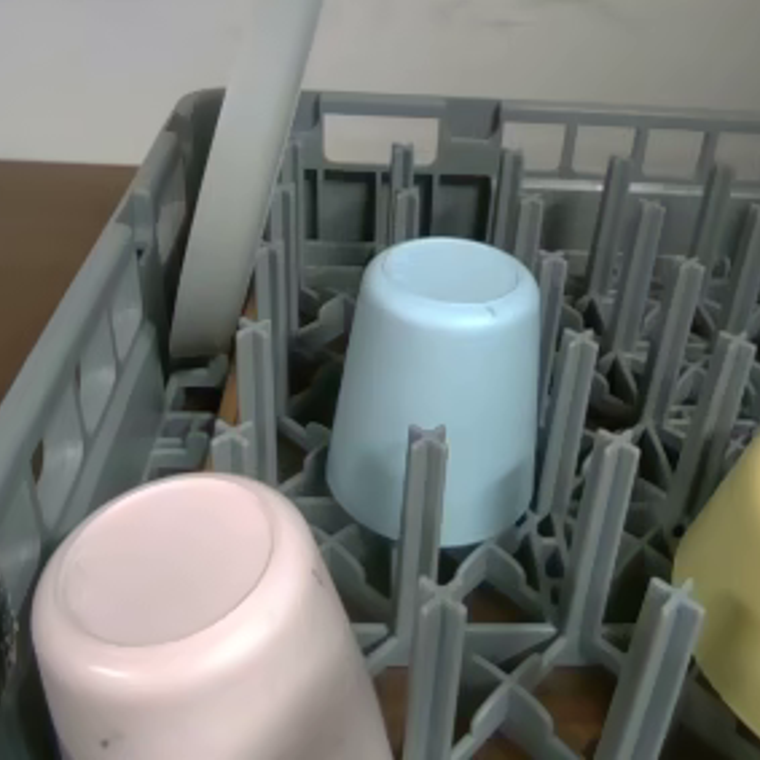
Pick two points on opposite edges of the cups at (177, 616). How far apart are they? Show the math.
Real span ≈ 6.2 cm
Edges: (33, 616), (345, 616)
Span in the image = 345 - 33 = 312 px
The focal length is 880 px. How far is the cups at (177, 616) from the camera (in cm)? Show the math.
Depth = focal length * real span / span in the image = 880 * 6.2 / 312 = 17.5 cm
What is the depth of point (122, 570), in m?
0.18
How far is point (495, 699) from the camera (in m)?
0.25
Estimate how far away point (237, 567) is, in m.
0.18
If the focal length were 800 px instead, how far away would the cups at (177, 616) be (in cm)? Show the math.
Depth = focal length * real span / span in the image = 800 * 6.2 / 312 = 15.9 cm
